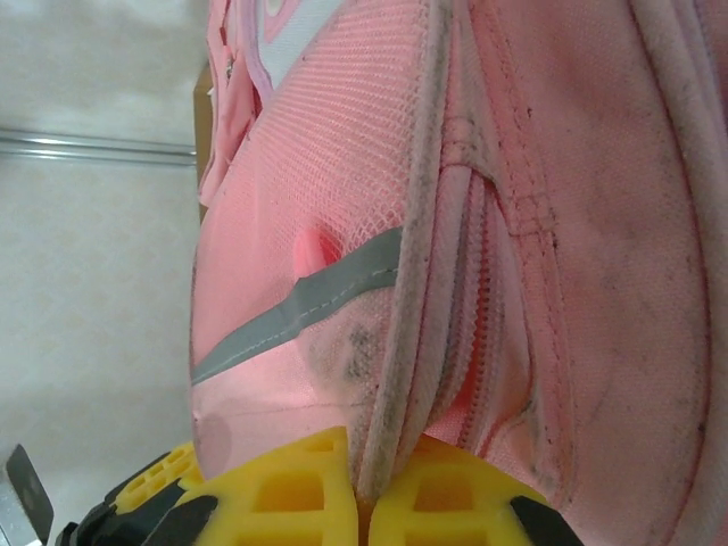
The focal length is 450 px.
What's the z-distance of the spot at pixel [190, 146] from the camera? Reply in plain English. Along the camera's viewing axis, the spot at pixel [190, 146] is 0.802 metres out.
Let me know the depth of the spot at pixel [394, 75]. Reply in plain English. The camera is separated from the spot at pixel [394, 75] by 0.080 metres.
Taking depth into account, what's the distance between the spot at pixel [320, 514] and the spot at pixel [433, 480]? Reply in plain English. A straight line from the spot at pixel [320, 514] to the spot at pixel [433, 480] would be 0.019 metres long.
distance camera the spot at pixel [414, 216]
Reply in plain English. The z-distance from the camera to the spot at pixel [414, 216] is 0.069 metres.
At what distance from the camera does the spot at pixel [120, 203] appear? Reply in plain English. The range from the camera to the spot at pixel [120, 203] is 0.747 metres.
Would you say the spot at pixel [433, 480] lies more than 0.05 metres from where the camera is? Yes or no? Yes
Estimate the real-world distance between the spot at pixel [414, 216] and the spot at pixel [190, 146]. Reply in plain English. As the crow flies, the spot at pixel [414, 216] to the spot at pixel [190, 146] is 0.831 metres.
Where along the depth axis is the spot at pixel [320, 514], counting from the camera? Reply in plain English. The spot at pixel [320, 514] is at a depth of 0.060 metres.
